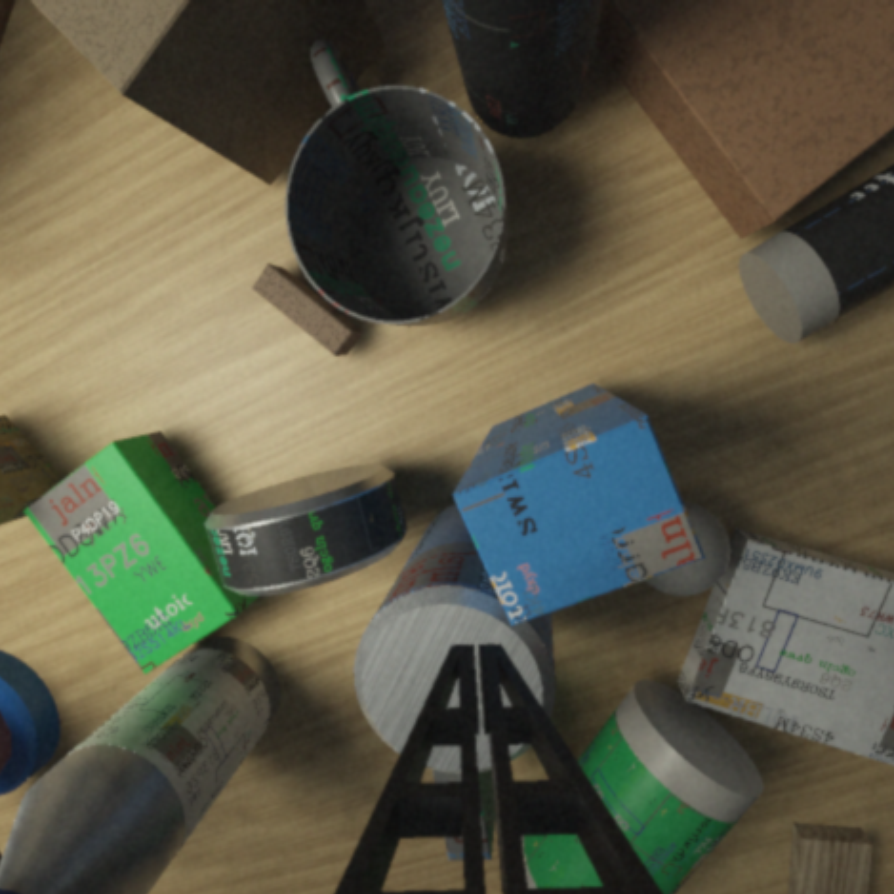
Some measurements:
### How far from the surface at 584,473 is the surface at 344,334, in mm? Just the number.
165

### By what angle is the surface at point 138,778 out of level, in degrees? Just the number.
90

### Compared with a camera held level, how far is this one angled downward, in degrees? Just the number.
77

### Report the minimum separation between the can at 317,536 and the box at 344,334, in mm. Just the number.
54

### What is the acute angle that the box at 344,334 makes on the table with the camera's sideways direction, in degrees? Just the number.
38

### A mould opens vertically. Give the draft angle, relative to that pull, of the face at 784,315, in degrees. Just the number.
0

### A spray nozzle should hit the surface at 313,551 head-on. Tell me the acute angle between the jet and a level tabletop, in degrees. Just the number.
67

